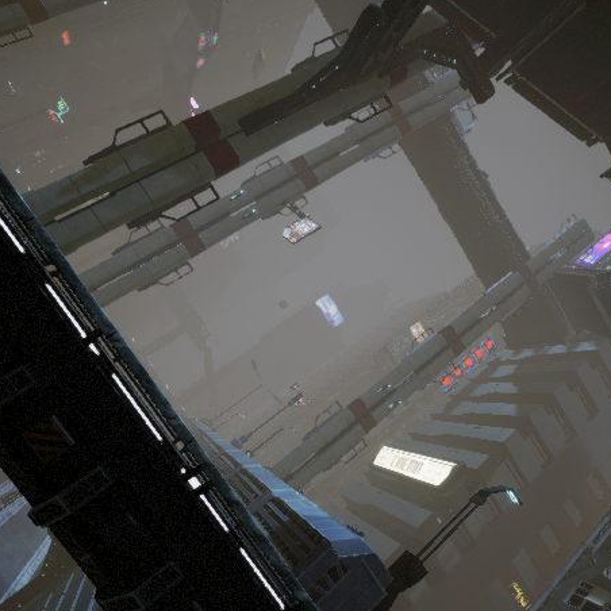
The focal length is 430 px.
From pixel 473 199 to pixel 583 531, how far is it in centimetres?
2748

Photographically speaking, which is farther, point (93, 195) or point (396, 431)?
point (396, 431)

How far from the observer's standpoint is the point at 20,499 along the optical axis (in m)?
30.4

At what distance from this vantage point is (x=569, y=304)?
34705 mm

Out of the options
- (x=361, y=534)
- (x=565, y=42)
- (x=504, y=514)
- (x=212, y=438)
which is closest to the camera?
(x=361, y=534)

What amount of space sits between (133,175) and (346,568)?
555 inches

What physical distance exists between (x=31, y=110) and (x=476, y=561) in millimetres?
79680

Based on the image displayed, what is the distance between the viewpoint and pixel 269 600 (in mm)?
4705

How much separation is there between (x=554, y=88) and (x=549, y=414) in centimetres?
2275

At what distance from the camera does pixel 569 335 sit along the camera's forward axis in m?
36.4

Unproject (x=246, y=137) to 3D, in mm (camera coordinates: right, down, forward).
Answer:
(-2200, -6147, 16949)

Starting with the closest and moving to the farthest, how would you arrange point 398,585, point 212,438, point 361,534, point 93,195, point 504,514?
point 398,585, point 361,534, point 93,195, point 504,514, point 212,438

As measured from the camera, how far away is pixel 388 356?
2503 inches

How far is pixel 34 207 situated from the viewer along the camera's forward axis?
554 inches

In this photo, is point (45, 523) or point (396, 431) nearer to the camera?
point (45, 523)

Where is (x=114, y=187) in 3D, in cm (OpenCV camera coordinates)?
(-660, -396, 1546)

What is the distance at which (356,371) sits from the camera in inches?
2975

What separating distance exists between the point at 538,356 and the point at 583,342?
3.96 m

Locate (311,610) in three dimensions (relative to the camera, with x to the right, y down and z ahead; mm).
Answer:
(62, 3151, 4135)

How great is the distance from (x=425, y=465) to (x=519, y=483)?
22.1 feet

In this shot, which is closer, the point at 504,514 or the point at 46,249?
the point at 46,249

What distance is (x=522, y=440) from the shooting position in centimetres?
3065

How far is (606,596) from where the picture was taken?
15.8 m
